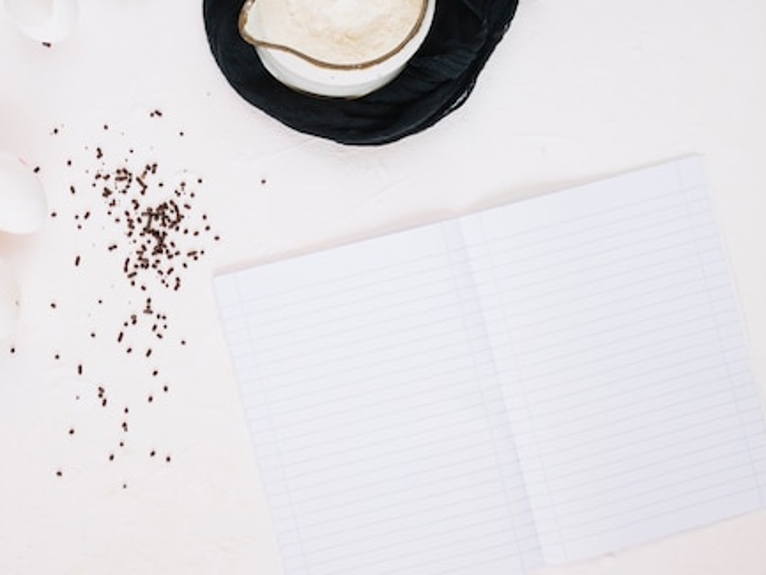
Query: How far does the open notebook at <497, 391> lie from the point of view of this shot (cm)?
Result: Depth: 89.0cm.
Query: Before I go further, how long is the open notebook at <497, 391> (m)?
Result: 0.307m end to end.
